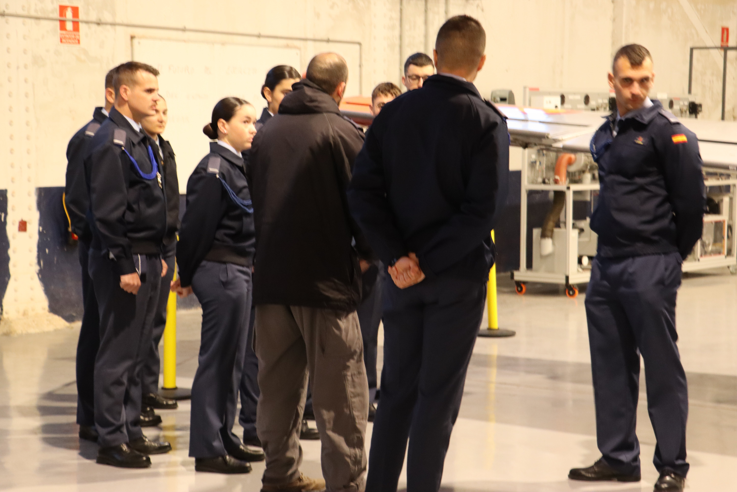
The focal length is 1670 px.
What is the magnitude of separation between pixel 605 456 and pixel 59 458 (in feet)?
8.93

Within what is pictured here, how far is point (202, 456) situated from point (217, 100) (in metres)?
9.63

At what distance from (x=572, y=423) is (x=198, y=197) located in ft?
9.80

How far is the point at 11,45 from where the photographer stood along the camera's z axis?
46.0 ft

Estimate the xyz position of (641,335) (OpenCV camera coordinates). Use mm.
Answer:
(1232, 403, 7541)

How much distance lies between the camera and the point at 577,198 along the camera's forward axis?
20149 millimetres

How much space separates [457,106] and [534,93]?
14051mm

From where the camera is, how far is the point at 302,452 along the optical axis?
309 inches

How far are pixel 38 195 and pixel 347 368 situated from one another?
8496 millimetres

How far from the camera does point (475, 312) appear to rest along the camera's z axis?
5.83 meters

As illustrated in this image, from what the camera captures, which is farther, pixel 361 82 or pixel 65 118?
pixel 361 82

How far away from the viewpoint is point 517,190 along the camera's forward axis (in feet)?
74.2

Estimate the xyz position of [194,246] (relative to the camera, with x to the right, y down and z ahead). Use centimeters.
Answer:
(-81, 0, 775)

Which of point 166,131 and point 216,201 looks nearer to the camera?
point 216,201

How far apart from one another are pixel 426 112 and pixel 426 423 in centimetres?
108

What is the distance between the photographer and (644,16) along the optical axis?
83.6 feet

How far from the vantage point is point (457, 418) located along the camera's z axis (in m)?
9.73

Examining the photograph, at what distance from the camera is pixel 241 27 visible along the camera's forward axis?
671 inches

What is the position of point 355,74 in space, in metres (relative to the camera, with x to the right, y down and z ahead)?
(-0.14, -1.96, 19.10)

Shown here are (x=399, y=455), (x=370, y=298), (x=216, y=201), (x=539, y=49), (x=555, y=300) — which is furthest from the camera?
(x=539, y=49)

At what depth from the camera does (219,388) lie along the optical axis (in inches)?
307

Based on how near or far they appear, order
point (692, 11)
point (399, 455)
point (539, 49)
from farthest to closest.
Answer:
1. point (692, 11)
2. point (539, 49)
3. point (399, 455)

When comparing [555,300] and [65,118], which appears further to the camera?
[555,300]
